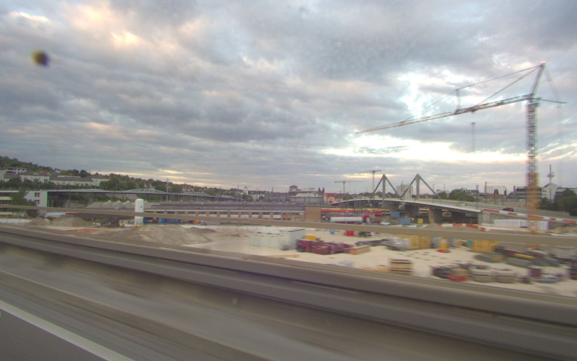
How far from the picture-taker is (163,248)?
54.5 metres

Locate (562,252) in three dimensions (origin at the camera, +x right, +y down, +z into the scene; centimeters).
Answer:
(4613, 1160, 5443)

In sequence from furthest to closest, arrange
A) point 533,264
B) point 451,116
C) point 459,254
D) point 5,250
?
point 451,116 → point 459,254 → point 533,264 → point 5,250

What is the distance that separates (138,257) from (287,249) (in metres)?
26.2

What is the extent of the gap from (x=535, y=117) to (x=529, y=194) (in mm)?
14031

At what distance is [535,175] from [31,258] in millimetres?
74059

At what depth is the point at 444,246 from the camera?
5358 cm

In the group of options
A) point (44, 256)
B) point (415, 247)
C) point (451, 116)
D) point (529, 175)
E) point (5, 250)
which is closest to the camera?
point (44, 256)

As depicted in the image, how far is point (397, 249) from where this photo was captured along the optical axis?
53911mm

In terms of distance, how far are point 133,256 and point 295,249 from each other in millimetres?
28213

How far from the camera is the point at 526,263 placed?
41.8m

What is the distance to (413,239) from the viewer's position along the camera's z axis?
180 ft

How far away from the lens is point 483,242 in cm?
5283

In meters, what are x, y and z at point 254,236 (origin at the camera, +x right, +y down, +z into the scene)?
(-7.21, 11.24, 65.59)

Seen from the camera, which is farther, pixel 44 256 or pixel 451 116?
pixel 451 116

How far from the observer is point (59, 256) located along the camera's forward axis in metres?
5.50

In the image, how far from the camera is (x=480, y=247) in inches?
2093

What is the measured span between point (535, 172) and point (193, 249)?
6468 centimetres

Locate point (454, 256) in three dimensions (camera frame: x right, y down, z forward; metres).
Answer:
(25.35, 11.28, 49.21)

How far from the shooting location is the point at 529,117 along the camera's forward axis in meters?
61.3

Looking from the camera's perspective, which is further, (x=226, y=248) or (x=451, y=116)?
(x=451, y=116)

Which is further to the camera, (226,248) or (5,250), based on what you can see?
(226,248)

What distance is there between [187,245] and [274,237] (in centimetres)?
1679
